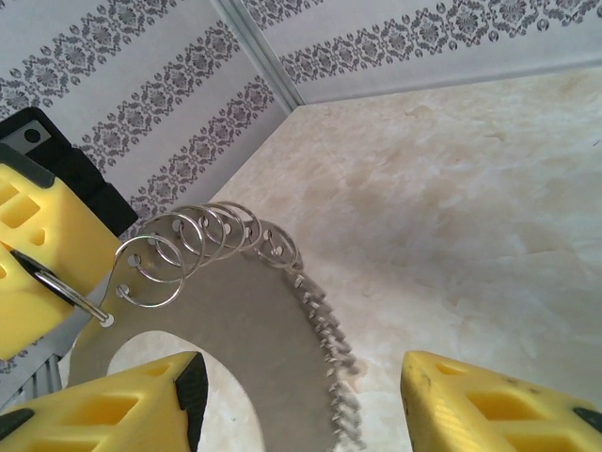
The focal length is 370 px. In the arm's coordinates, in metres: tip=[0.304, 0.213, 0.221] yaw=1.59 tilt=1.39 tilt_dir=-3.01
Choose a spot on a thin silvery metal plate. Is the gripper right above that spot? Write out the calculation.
Thin silvery metal plate: at (237, 310)
Going straight down, the gripper lands: below the image
Gap right in the image ≈ -0.035 m
Gap up in the image ≈ 0.042 m
Image right, in the arm's axes = (cos(yaw), sin(yaw)) = (cos(1.59), sin(1.59)) = (-0.019, 1.000)
Image up, in the arm's axes = (-sin(yaw), cos(yaw)) = (-1.000, -0.019)
Move = gap right * image right + gap up * image up = -0.035 * (-0.019, 1.000) + 0.042 * (-1.000, -0.019) = (-0.041, -0.036) m
Goal = tip + move = (0.304, 0.213) + (-0.041, -0.036) = (0.263, 0.177) m
Length of the move = sqrt((-0.041)^2 + (-0.036)^2) = 0.055 m
Lined up (within 0.02 m)? 0.055 >= 0.02, so no
